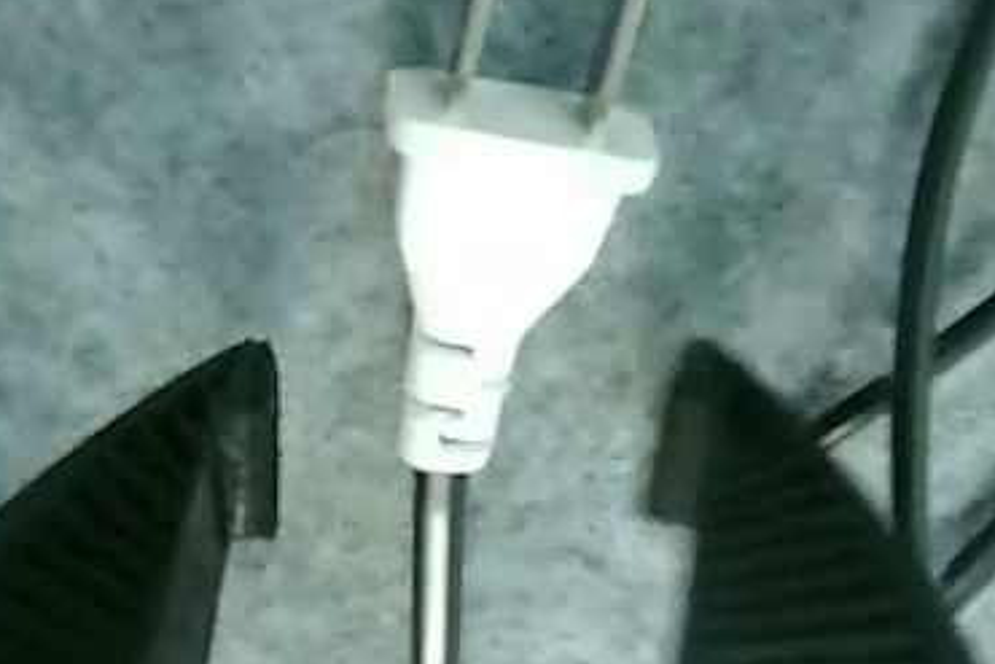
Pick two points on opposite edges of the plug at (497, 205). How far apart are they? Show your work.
Real size ~ 1.9 cm
Opposite edges: (397, 210), (620, 201)
Size in pixels = sqrt((620 - 397)**2 + (210 - 201)**2) = 223 px
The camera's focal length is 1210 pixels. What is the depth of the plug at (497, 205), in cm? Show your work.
Depth = focal length * real size / size in pixels = 1210 * 1.9 / 223 = 10.3 cm
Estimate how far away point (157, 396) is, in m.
0.112
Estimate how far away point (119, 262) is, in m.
0.121
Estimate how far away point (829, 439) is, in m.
0.125
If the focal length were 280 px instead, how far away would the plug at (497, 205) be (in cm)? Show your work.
Depth = focal length * real size / size in pixels = 280 * 1.9 / 223 = 2.4 cm
